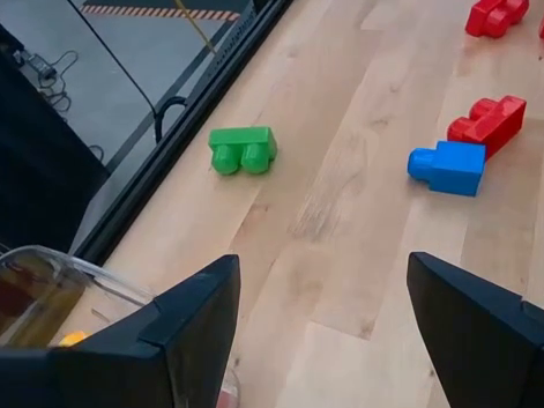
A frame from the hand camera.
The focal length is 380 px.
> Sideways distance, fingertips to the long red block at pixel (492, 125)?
Right by 16.3 cm
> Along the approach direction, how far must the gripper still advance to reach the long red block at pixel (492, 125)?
Roughly 22.8 cm
